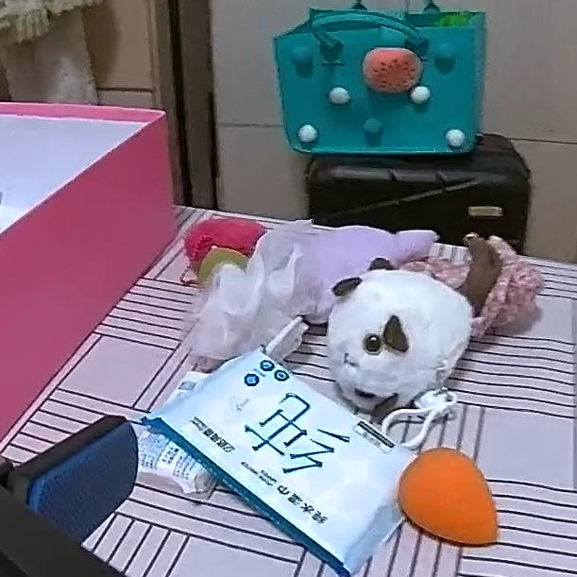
> If the blue wipes pack and the orange sponge got mixed up and traded places, where would the orange sponge sit relative to the blue wipes pack afterward, left or right?
left
> With two side-by-side cameras at this spot, which would have the smaller pixel offset between views: the orange sponge or the purple plush?
the purple plush
> If a lidar swept both from the same distance, which of the orange sponge or the pink box near [42, 236] would it hit with fewer beams?
the orange sponge
> If the orange sponge were pushed sideways toward the image's nearest edge, would it go right or left?
right
> If x-coordinates increased from the right edge toward the left edge, would the purple plush have a lower x-coordinate than the red puff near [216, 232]?
yes
> If depth is the z coordinate along the optical axis, pointing away from the lens, is the depth of the blue wipes pack higher than that of the purple plush?
no
